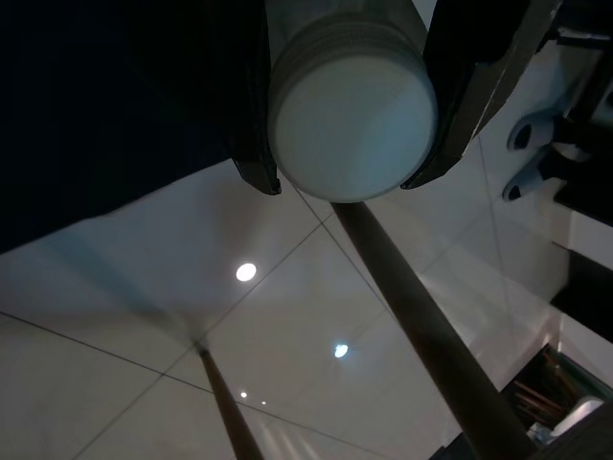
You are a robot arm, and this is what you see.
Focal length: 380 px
How far into the scene is the white cap near (x=351, y=116), counting from the camera?
I'd estimate 2.9 inches.
Work out how far pixel (x=203, y=318) is from the camera's viewpoint.
About 38.6 inches from the camera.
From where the camera is, is pixel (x=338, y=175) the more distant one compared to pixel (x=108, y=438)? True or false?
False
